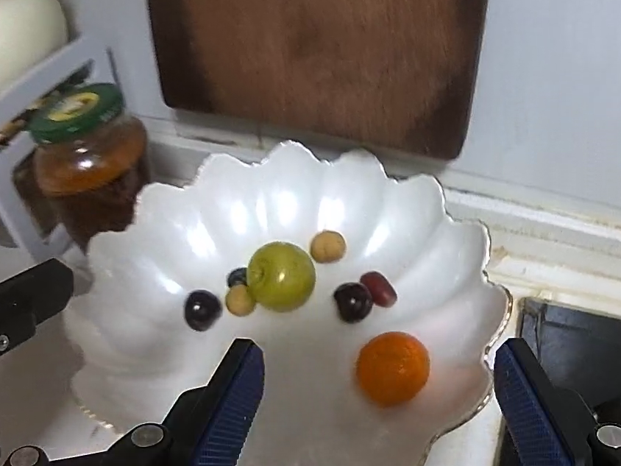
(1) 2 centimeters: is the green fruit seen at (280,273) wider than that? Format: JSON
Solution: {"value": true}
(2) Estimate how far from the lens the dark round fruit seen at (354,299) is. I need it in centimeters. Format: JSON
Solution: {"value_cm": 30.8}
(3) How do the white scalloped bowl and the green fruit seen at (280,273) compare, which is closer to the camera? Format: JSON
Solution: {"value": "white scalloped bowl"}
